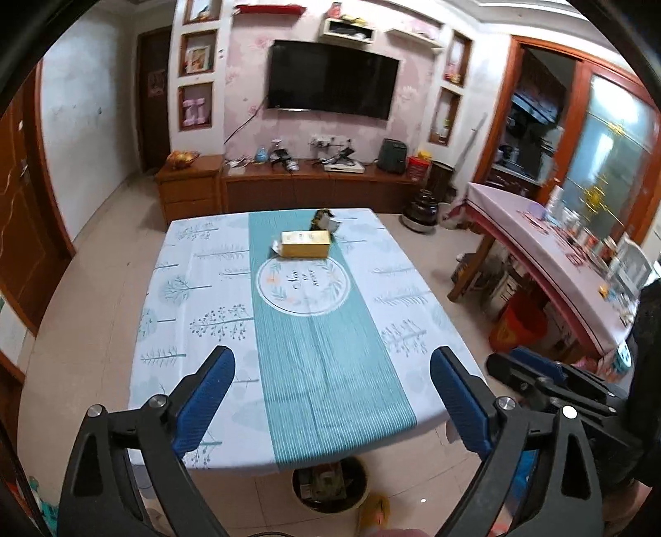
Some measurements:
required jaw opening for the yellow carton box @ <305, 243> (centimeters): 7
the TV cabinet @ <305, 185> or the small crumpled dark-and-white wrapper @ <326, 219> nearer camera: small crumpled dark-and-white wrapper
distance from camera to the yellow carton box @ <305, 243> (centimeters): 58
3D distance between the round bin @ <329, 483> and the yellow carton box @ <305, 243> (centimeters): 75
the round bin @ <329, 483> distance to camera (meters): 0.63
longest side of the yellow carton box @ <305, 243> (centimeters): 13
